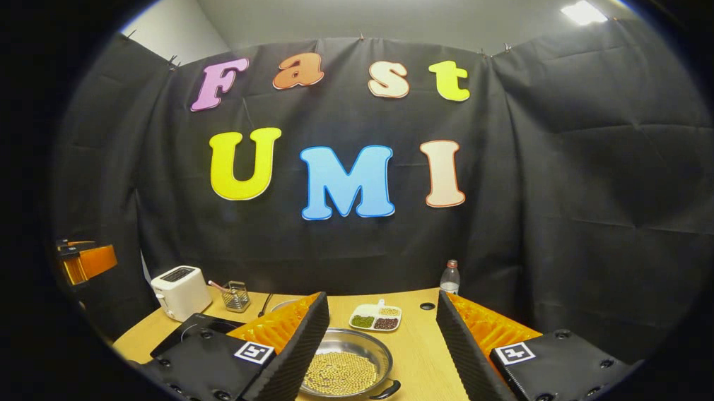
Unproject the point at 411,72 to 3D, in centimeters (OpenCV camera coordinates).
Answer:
(23.6, -68.5, 88.6)

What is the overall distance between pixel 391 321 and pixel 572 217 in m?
0.720

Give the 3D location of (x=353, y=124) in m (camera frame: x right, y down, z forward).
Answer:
(-0.019, -0.344, 0.865)

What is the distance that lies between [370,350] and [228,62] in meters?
1.470

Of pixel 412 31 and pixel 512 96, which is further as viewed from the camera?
pixel 412 31

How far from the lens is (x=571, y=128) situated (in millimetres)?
487

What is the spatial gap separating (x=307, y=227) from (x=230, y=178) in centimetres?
39.0

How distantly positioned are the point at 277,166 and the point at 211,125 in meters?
0.423

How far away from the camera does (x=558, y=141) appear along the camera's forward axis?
0.555 meters

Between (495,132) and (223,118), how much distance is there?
1.227 meters

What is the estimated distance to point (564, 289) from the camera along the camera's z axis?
0.467 meters

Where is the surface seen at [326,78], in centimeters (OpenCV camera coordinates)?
(-15.3, -60.5, 86.5)

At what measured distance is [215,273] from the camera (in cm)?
82.3

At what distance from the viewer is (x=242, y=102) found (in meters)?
0.847

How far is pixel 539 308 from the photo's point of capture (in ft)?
1.753

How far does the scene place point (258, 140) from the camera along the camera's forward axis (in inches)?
32.61

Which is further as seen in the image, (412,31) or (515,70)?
(412,31)

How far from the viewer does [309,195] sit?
84.0 centimetres

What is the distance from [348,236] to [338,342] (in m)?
0.448

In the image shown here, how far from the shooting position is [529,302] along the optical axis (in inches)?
23.33
